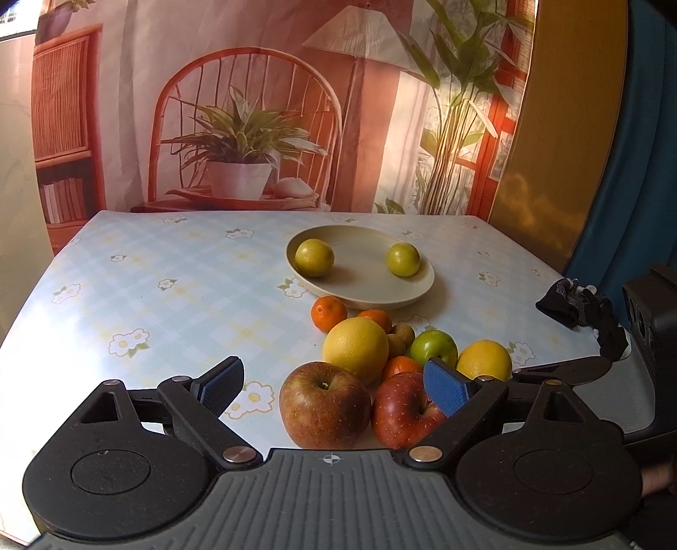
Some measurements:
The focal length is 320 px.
Taking depth into account, pixel (150,44) and pixel (388,167) are 61 cm apart.
In this image, the depth of pixel (185,265) is roughly 39 cm.
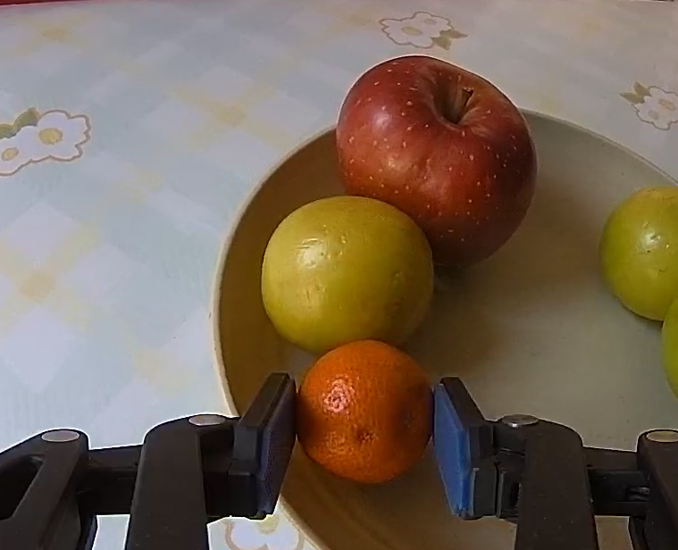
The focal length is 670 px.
Taking depth into account, pixel (79,154) and pixel (18,404) are 11 cm apart.
In this image, the depth of pixel (234,320) is roughly 18 cm.
